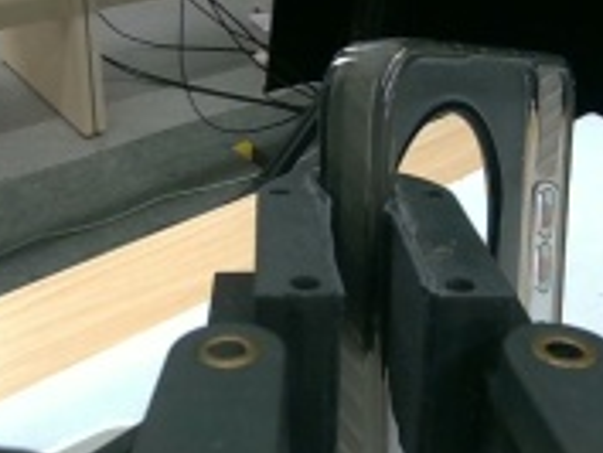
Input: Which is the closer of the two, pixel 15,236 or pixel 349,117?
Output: pixel 349,117
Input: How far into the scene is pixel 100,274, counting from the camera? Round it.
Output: 20 inches
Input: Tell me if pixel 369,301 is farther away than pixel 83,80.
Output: nope
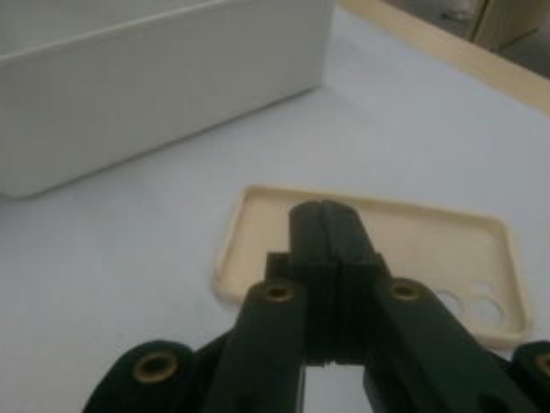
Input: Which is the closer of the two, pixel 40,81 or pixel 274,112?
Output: pixel 40,81
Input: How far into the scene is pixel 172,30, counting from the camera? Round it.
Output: 9 inches
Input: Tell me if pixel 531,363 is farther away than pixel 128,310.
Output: nope
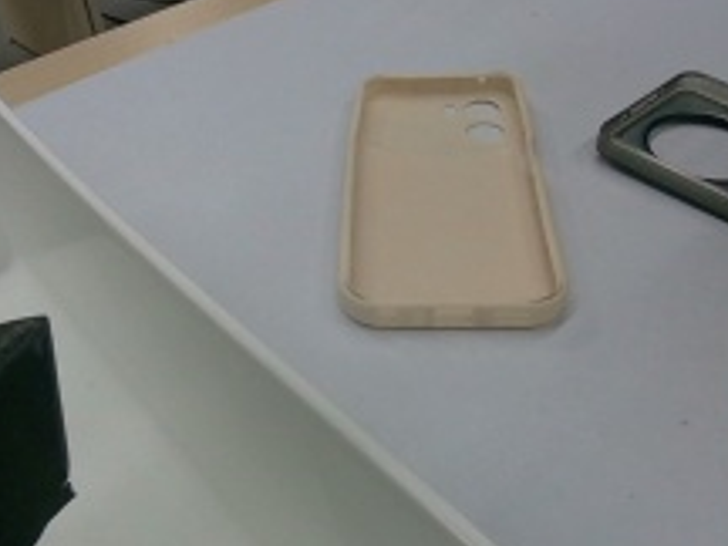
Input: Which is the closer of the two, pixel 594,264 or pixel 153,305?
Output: pixel 153,305
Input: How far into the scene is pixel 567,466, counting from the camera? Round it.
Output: 9 inches
